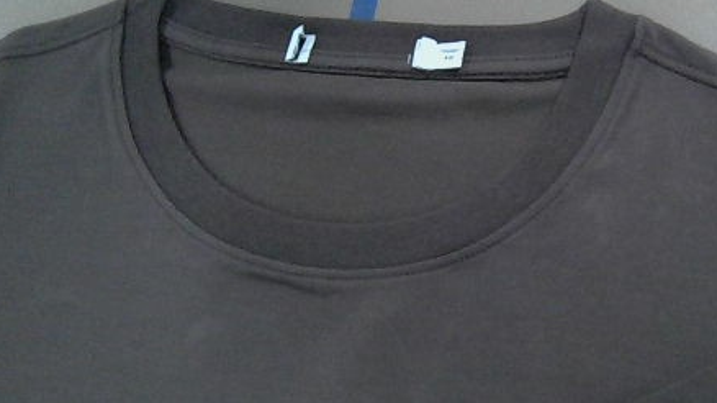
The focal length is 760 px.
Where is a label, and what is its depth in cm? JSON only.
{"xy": [432, 54], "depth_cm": 28.4}
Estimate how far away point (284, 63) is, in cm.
29.2
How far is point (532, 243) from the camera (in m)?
0.256
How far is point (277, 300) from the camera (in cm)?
26.2
